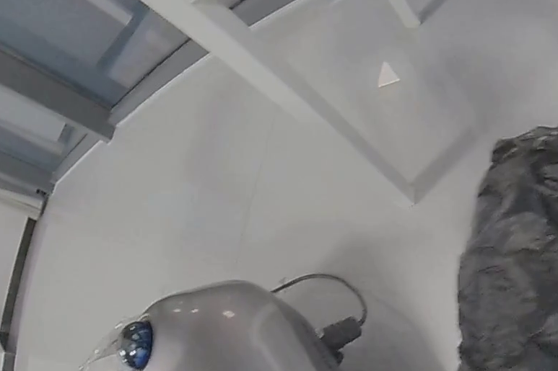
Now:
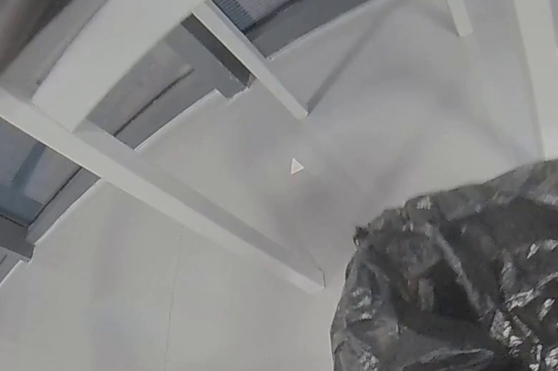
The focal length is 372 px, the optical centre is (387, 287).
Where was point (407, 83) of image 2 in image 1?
[532, 8]
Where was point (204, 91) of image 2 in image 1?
out of view
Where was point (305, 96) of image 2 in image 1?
[419, 4]
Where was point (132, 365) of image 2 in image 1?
[206, 250]
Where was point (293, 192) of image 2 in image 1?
[395, 101]
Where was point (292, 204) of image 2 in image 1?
[393, 113]
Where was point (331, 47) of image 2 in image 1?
out of view
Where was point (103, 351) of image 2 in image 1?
[178, 234]
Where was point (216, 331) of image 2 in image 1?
[296, 228]
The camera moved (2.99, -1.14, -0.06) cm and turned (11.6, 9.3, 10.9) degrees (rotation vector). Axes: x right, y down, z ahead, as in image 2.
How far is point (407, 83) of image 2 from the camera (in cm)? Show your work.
In image 1: (532, 8)
Lens distortion: too large to triangulate
Depth ≈ 56.8 cm
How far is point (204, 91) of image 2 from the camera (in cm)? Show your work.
In image 1: out of view, so can't triangulate
Depth ≈ 87.5 cm
